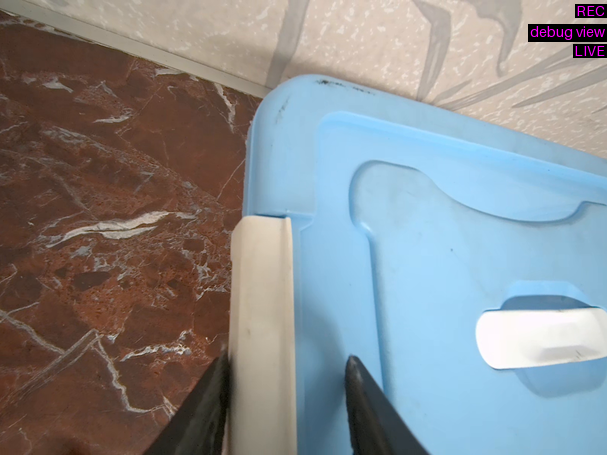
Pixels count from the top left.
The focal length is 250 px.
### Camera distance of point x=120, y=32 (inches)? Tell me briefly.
Roughly 11.7 in from the viewpoint.

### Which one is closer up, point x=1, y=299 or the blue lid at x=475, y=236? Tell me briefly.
The blue lid at x=475, y=236.

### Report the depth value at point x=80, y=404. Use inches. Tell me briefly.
7.5 in or so.

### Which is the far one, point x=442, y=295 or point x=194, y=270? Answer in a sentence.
Point x=194, y=270 is the farther one.

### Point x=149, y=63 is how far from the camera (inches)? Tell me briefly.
Maybe 11.2 in.

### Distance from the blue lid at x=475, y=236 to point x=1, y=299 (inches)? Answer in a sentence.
I'd say 13.4 in.

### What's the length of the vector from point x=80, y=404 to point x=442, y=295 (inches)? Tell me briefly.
Best guess: 10.6 in.

